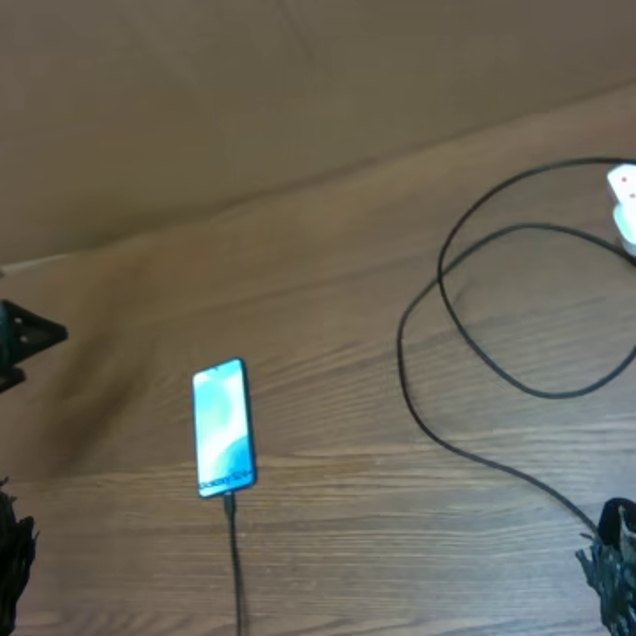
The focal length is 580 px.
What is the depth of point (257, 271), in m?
0.776
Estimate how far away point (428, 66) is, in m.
0.625
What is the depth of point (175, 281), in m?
0.839
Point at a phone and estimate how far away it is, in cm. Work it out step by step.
Position in the image: (223, 417)
Edges: (219, 365), (227, 492)
Span in the image = √((227 − 219)² + (492 − 365)²) = 127 px
Actual span ≈ 15.8 cm
Distance = focal length × actual span / span in the image = 580 × 15.8 / 127 = 72.2 cm
